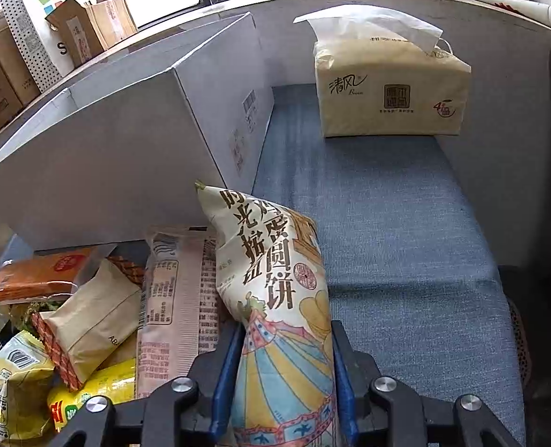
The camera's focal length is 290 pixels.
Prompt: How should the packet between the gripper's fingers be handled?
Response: Gently, without crushing it.

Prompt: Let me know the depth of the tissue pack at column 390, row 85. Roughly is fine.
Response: About 205mm

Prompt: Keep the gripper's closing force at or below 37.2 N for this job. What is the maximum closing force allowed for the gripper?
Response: The maximum closing force is 37.2 N.

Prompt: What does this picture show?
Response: A black gripper is at a colourfully printed packet, with other wrapped packets, a white box and a pack of tissues nearby.

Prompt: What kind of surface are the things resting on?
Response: They are resting on a blue, fabric-like surface.

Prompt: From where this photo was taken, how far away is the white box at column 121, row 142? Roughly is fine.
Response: About 145mm

